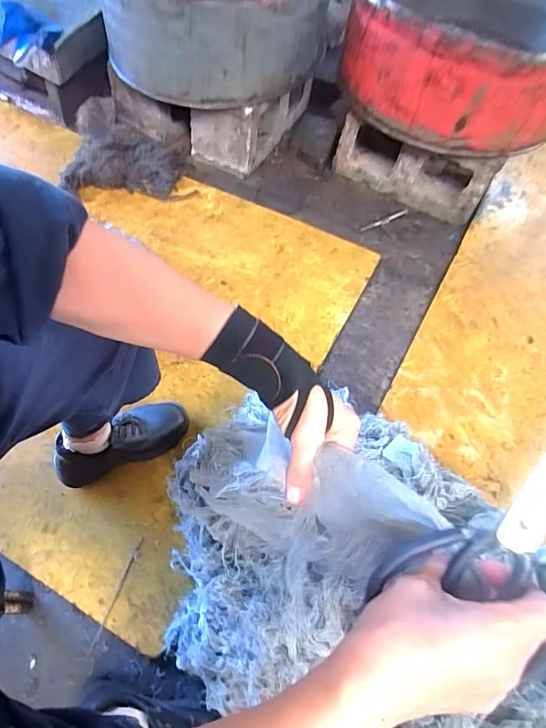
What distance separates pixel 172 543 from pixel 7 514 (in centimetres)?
31.9

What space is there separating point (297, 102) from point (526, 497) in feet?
4.45

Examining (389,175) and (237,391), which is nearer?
(237,391)

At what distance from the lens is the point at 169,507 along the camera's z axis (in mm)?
755

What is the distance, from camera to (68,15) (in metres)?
1.47

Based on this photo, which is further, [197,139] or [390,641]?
[197,139]

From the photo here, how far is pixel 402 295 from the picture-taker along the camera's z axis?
3.550 feet

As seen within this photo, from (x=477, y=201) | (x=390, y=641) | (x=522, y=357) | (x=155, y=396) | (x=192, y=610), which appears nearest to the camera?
(x=390, y=641)

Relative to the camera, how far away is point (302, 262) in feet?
3.64

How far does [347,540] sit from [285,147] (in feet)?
3.92

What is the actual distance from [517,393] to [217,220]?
81.0cm

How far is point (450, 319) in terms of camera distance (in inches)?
41.61

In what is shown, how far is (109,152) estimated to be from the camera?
1.20m

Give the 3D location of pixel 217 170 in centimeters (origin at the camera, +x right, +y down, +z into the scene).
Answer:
(-17.1, -51.9, 125.4)

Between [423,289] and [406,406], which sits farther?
[423,289]

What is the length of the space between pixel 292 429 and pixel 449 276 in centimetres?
87.4

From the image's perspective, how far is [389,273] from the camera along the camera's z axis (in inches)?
43.89

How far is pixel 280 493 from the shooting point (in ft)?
1.27

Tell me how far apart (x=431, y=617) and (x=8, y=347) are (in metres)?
0.41

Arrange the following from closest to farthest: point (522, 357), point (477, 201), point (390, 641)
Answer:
point (390, 641)
point (522, 357)
point (477, 201)

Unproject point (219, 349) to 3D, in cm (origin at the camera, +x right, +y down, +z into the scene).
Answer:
(-4.9, -0.8, 36.2)

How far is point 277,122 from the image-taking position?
1.28 m

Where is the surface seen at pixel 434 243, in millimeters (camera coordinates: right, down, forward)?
(380, -279, 1180)
